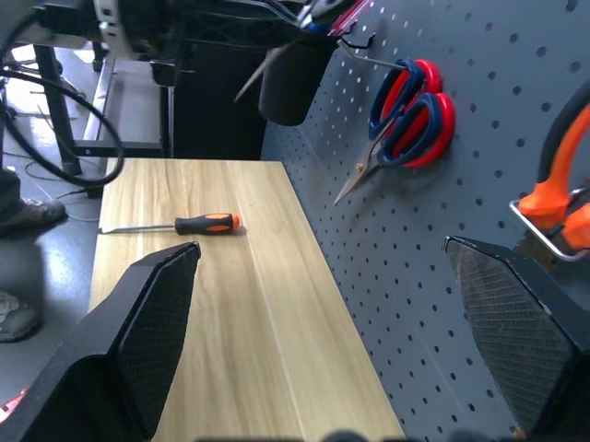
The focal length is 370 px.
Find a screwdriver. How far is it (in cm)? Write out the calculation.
Position in the image: (214, 223)
Endpoints: (99, 233), (240, 221)
Size in pixels = sqrt((240 - 99)**2 + (233 - 221)**2) = 142 px
True size ~ 17.8 cm
Depth = focal length * true size / size in pixels = 370 * 17.8 / 142 = 46.4 cm
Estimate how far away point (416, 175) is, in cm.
31.5
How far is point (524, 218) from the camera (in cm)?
19.2
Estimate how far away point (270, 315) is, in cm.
41.3
